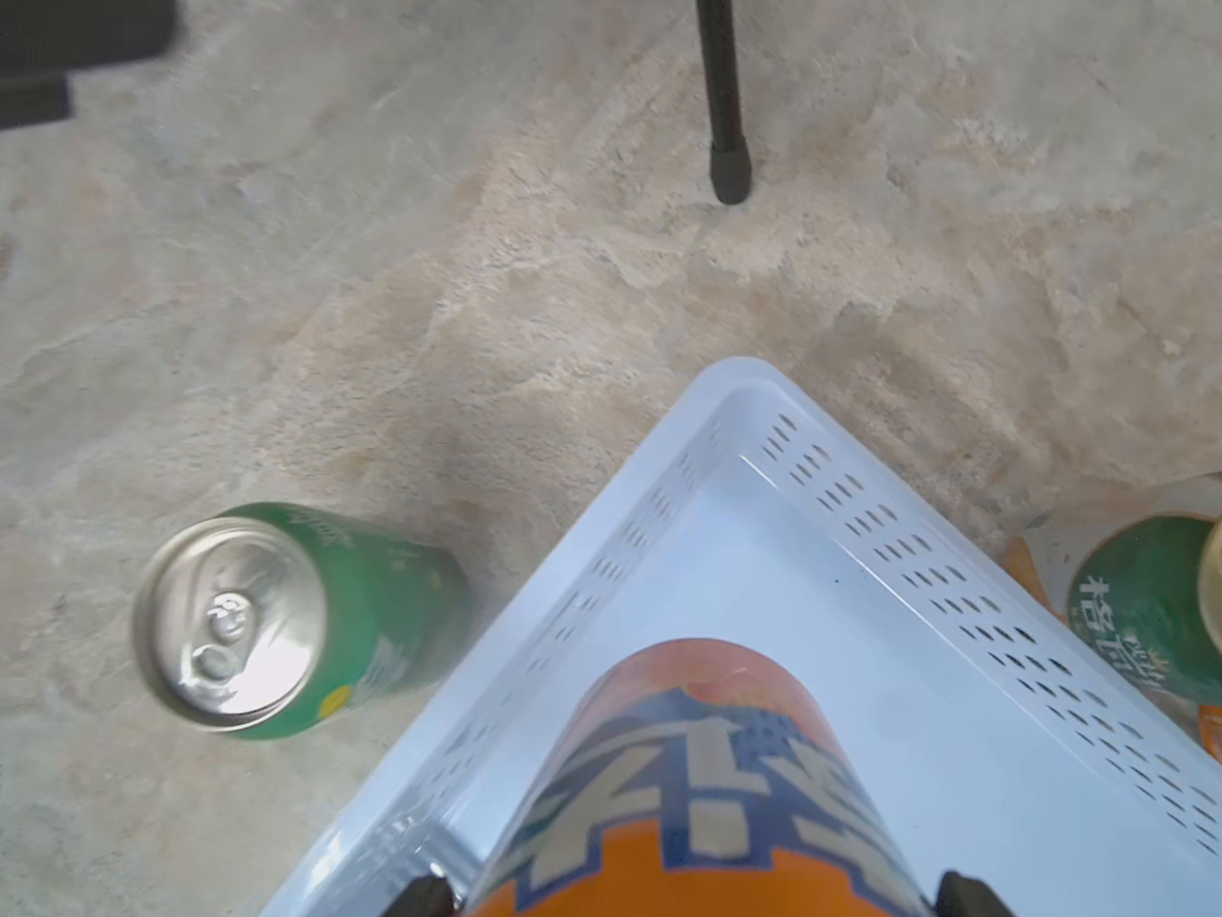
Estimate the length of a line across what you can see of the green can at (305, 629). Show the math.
Real size ≈ 6.1 cm
Opposite edges: (256, 503), (337, 711)
Apparent size = √((337 − 256)² + (711 − 503)²) = 223 px
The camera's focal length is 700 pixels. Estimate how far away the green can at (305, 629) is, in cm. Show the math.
Depth = focal length × real size / apparent size = 700 × 6.1 / 223 = 19.1 cm
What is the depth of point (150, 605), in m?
0.196
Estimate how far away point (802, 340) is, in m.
0.316
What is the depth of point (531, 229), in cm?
32.5
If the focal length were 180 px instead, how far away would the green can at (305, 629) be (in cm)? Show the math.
Depth = focal length × real size / apparent size = 180 × 6.1 / 223 = 4.9 cm
